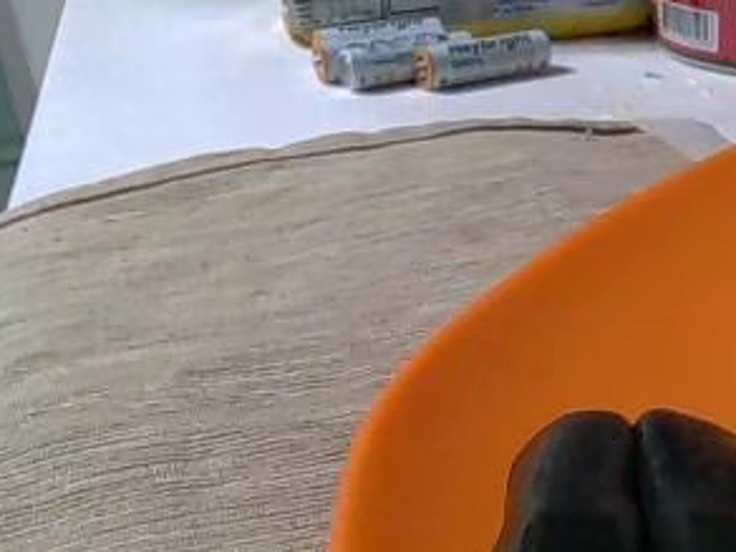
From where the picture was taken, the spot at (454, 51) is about 13.6 inches away.
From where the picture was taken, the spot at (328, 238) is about 9.2 inches away.
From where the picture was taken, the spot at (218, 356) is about 7.5 inches away.
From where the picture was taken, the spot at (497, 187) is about 9.9 inches away.
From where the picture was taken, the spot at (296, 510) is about 5.7 inches away.
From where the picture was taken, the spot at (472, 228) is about 9.0 inches away.
